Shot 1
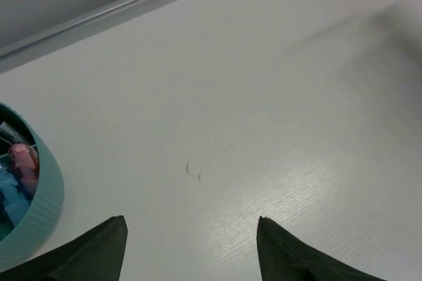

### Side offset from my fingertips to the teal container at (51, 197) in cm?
left 12.7cm

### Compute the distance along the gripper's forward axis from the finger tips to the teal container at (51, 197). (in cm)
roughly 9.7cm

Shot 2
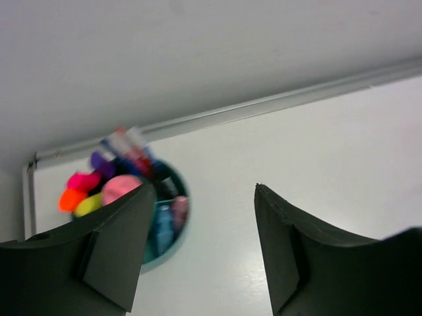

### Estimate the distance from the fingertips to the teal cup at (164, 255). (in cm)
roughly 19.5cm

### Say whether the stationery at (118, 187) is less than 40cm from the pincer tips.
yes

